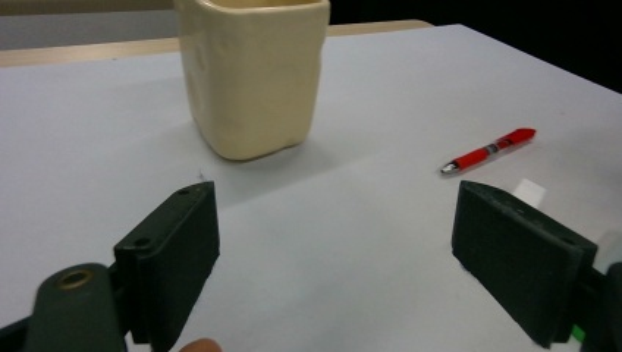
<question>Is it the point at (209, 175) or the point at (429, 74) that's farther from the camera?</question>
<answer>The point at (429, 74) is the farther one.</answer>
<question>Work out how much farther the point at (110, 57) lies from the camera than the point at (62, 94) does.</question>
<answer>10.2 centimeters.</answer>
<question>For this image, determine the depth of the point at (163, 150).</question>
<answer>Depth: 24.5 centimeters.</answer>
